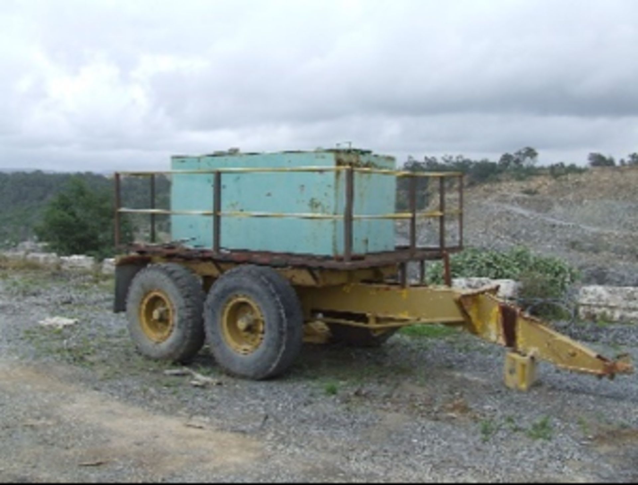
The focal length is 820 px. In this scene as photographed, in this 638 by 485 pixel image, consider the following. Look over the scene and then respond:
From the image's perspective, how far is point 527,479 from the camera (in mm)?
5211

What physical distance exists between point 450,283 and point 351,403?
2.15 meters

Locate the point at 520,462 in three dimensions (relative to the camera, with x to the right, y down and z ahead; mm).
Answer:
(1369, 1494, 5543)

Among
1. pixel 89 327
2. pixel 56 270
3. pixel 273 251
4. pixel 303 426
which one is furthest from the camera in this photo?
pixel 56 270

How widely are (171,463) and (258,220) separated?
3143 millimetres

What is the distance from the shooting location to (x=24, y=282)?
1606 cm

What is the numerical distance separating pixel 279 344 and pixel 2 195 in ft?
227

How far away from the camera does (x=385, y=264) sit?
26.0 feet

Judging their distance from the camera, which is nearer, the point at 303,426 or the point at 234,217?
the point at 303,426

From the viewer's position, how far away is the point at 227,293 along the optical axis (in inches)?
318

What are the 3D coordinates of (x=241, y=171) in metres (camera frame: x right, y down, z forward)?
(-0.78, -0.70, 8.13)

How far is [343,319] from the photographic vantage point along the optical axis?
854 cm

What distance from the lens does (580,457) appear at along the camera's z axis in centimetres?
568

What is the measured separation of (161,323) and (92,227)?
26030mm

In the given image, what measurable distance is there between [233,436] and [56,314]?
6895mm

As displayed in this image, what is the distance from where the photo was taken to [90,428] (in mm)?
6500

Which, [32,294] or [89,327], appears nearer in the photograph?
[89,327]

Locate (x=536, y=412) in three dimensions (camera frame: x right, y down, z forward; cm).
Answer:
(180, 141, 675)

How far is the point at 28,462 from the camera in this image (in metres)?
5.68

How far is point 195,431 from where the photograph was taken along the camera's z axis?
6316 mm

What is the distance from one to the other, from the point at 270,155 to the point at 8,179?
74.8 meters

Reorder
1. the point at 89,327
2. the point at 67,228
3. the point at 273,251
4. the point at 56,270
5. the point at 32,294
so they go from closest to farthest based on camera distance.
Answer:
1. the point at 273,251
2. the point at 89,327
3. the point at 32,294
4. the point at 56,270
5. the point at 67,228

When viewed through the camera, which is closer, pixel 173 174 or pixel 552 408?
pixel 552 408
